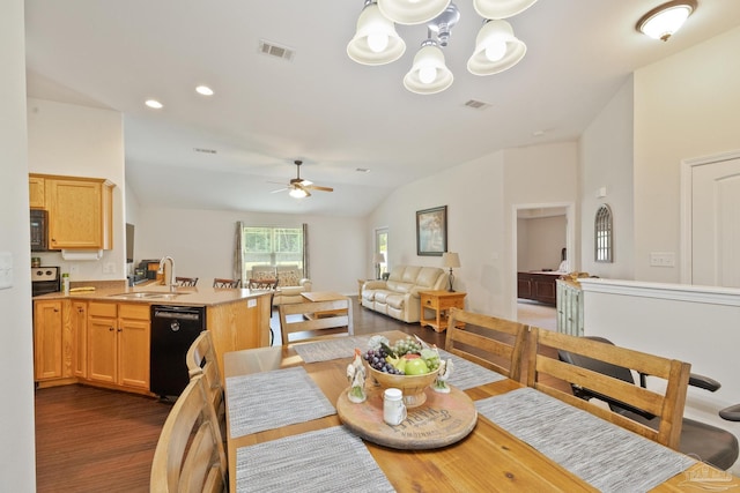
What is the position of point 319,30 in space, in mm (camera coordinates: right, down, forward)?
(-362, -1556, 2244)

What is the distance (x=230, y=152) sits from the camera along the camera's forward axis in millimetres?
5105

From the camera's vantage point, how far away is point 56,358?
3.00 metres

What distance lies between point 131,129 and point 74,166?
3.68 ft

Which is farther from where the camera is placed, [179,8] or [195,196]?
[195,196]

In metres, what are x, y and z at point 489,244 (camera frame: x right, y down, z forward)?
(1.97, -0.04, 5.13)

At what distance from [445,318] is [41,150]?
18.3 feet

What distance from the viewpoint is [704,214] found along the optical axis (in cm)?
255

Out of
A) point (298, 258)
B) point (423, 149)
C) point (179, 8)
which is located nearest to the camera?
point (179, 8)

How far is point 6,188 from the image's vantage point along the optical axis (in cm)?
123

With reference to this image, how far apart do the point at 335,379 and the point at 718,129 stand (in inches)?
137

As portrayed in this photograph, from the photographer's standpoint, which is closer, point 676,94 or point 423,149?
point 676,94

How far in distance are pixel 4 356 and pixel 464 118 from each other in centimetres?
410

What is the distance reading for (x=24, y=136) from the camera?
4.63 feet

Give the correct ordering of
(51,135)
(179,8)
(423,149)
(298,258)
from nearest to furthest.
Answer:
1. (179,8)
2. (51,135)
3. (423,149)
4. (298,258)

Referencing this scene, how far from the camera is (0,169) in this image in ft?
3.92

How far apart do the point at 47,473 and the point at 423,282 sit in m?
5.05

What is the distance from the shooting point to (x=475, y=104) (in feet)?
11.1

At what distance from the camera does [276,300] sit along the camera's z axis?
6.18m

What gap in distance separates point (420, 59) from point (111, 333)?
3429 mm

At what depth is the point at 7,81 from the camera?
1270 mm

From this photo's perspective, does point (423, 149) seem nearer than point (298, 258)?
Yes

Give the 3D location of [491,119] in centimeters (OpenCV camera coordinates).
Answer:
(147, -153, 376)
